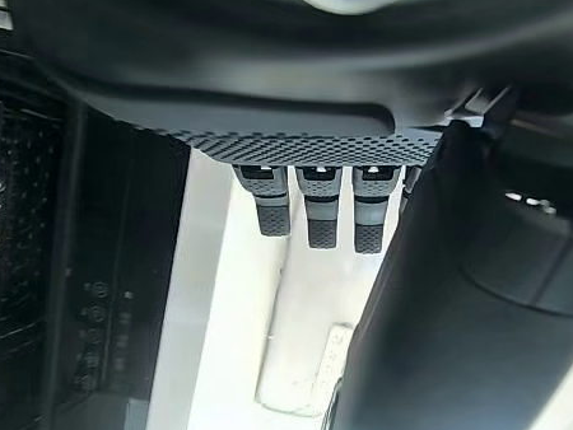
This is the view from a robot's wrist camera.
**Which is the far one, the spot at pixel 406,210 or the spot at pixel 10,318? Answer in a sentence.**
When the spot at pixel 406,210 and the spot at pixel 10,318 are compared by camera distance, the farther is the spot at pixel 10,318.

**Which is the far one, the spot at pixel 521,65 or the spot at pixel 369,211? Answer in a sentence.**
When the spot at pixel 521,65 and the spot at pixel 369,211 are compared by camera distance, the farther is the spot at pixel 369,211.

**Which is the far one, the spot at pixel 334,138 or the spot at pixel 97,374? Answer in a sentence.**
When the spot at pixel 334,138 and the spot at pixel 97,374 are compared by camera distance, the farther is the spot at pixel 97,374.

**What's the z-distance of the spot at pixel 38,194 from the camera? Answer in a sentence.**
The spot at pixel 38,194 is at a depth of 15.8 inches.

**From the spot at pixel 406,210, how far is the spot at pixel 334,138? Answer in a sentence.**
Going straight from the spot at pixel 406,210 to the spot at pixel 334,138 covers 1.0 inches.

